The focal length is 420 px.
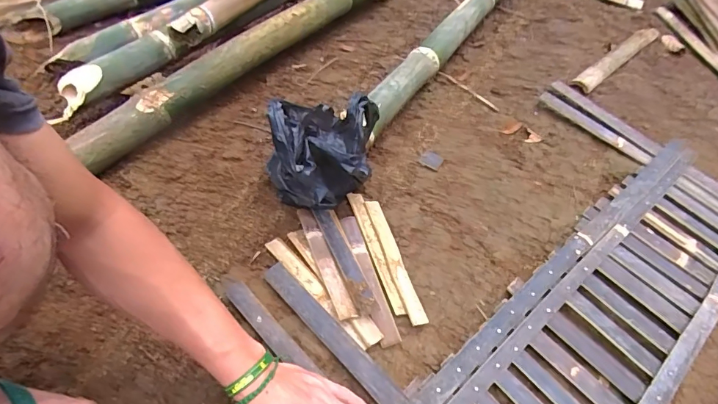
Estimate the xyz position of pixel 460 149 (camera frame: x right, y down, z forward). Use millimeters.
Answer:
(191, -99, 793)

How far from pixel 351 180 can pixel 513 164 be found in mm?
325

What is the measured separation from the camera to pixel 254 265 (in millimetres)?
612

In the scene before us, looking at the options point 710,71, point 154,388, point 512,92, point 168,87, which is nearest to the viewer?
point 154,388

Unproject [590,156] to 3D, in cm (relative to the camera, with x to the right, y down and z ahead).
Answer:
(44.6, -8.8, 81.1)

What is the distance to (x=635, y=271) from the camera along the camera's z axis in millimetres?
642

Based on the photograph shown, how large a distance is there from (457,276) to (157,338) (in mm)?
417

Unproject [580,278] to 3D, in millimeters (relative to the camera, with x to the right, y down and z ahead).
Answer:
(324, 111, 616)

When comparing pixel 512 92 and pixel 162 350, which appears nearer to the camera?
pixel 162 350

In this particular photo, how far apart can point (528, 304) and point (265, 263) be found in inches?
14.80

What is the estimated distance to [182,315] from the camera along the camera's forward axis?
1.342ft

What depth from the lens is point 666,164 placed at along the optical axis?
0.775 metres

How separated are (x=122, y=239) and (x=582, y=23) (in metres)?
1.210

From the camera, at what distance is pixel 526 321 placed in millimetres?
568

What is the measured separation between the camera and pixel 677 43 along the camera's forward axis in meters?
1.073

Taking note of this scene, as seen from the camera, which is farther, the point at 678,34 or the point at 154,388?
the point at 678,34

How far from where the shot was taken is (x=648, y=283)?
24.81 inches

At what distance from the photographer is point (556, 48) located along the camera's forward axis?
3.415 feet

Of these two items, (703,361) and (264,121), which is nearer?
(703,361)

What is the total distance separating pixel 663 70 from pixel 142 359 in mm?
1233

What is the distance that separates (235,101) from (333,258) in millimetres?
408

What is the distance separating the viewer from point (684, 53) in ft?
3.465

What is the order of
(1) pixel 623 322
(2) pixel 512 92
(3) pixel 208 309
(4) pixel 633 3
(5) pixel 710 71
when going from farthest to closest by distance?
(4) pixel 633 3 → (5) pixel 710 71 → (2) pixel 512 92 → (1) pixel 623 322 → (3) pixel 208 309
